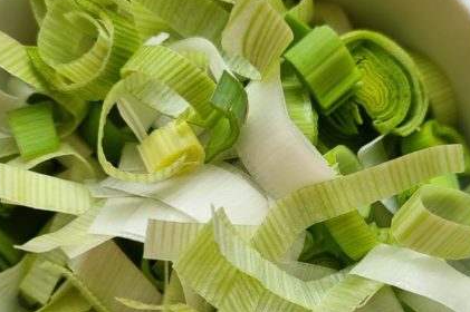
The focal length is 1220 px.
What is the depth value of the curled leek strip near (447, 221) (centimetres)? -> It's 38.3 centimetres away.
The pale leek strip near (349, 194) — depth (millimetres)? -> Roughly 383 millimetres from the viewpoint.
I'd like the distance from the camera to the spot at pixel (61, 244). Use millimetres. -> Maybe 385 millimetres.
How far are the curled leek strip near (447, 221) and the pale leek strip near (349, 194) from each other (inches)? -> I'd say 1.2 inches.
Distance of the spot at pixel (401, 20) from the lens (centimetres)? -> Estimated at 43.2 centimetres.
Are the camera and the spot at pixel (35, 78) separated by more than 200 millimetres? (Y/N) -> Y
